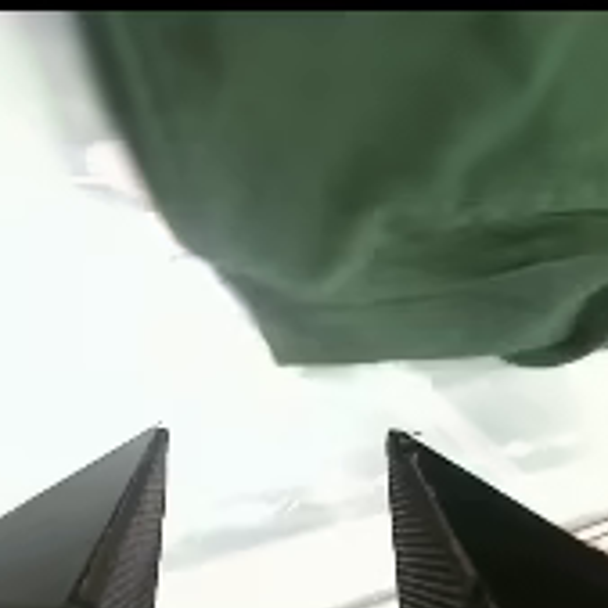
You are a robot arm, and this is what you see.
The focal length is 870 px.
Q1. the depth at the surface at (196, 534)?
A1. Roughly 0.290 metres.

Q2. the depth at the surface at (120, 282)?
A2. Roughly 0.217 metres.

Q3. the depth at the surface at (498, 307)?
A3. Roughly 0.301 metres.

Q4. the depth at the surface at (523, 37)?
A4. Roughly 0.241 metres.

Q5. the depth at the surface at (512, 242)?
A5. Roughly 0.284 metres.

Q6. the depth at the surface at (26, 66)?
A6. Roughly 0.176 metres.

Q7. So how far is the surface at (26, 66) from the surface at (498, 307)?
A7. Roughly 0.182 metres.

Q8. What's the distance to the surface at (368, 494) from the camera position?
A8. It's 0.331 metres away.

